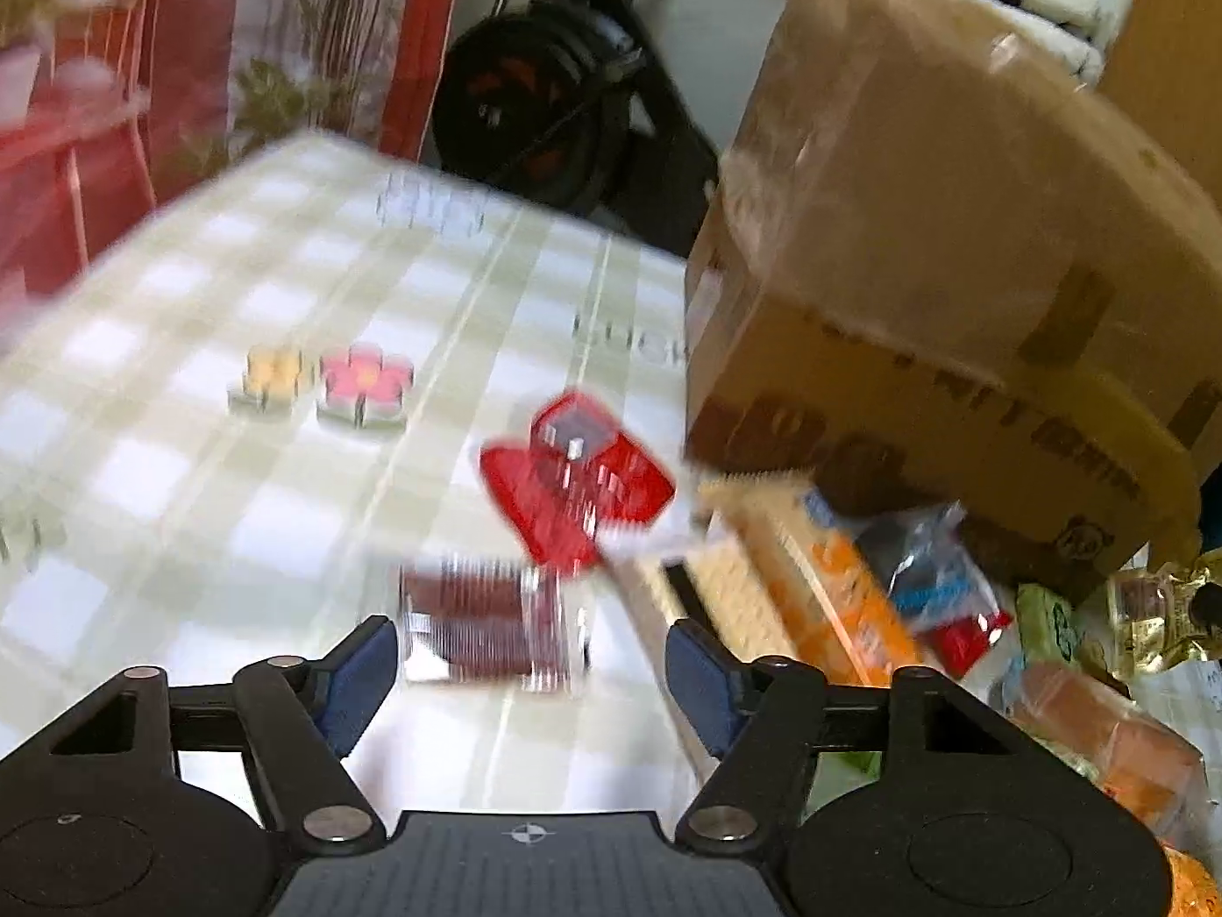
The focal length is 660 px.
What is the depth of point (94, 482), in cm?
21.8
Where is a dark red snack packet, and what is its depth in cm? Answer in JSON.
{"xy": [491, 624], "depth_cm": 23.0}
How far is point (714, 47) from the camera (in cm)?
119.2
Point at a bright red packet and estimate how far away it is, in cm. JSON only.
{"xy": [574, 474], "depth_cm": 27.5}
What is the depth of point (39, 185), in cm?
55.5
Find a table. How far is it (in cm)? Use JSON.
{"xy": [132, 496], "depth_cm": 22.0}
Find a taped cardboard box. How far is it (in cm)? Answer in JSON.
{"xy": [947, 277], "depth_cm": 20.4}
